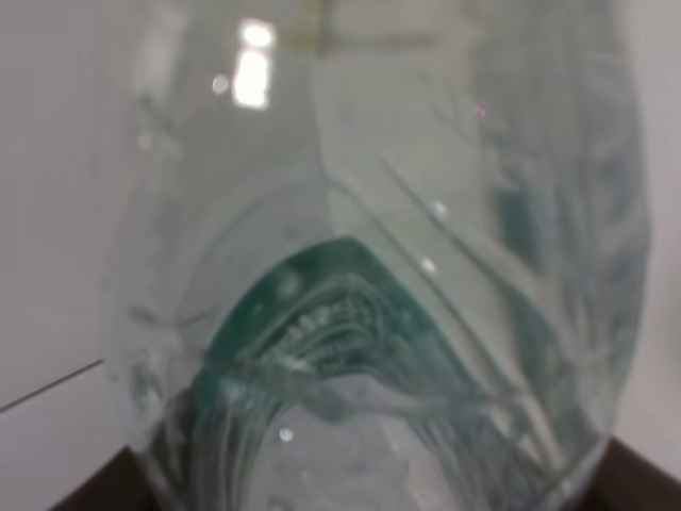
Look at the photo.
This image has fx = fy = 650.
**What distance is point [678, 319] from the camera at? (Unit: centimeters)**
28.4 centimeters

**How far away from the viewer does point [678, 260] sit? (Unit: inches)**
10.5 inches

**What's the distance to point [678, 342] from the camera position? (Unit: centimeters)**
29.3 centimeters

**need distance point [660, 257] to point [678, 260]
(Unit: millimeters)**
12 millimeters

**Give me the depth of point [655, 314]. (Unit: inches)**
11.6 inches

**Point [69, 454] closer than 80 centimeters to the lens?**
yes

